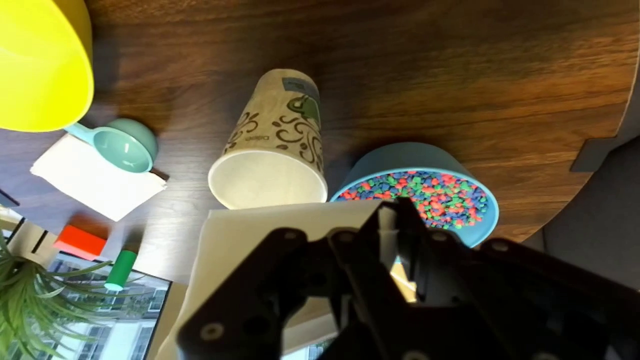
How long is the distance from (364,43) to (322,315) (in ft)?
0.785

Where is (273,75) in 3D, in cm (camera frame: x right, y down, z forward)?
(-4.3, -9.2, 31.7)

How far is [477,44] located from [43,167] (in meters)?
0.493

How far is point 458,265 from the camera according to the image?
0.102 metres

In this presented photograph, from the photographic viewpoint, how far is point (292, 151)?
24.9 cm

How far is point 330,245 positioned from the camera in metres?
0.119

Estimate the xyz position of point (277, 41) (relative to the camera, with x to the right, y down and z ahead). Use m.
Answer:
(-0.038, -0.116, 0.304)

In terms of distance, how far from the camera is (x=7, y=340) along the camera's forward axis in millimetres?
809

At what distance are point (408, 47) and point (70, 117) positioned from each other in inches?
11.12

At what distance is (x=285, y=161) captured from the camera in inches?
10.23

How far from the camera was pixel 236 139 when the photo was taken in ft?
0.860

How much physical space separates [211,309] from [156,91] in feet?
1.042

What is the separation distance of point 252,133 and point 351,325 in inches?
7.50

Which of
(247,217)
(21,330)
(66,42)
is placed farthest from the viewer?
(21,330)

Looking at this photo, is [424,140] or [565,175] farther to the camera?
[565,175]

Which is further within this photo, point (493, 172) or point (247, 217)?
point (493, 172)

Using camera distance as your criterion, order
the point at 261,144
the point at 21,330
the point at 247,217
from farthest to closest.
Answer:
the point at 21,330 → the point at 261,144 → the point at 247,217

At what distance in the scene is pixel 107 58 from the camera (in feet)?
1.076

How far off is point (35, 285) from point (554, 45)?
106.8cm

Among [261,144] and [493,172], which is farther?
[493,172]

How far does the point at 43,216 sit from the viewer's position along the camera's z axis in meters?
0.557

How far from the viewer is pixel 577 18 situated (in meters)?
0.272

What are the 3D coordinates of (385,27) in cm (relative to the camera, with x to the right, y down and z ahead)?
(4.9, -12.1, 28.7)
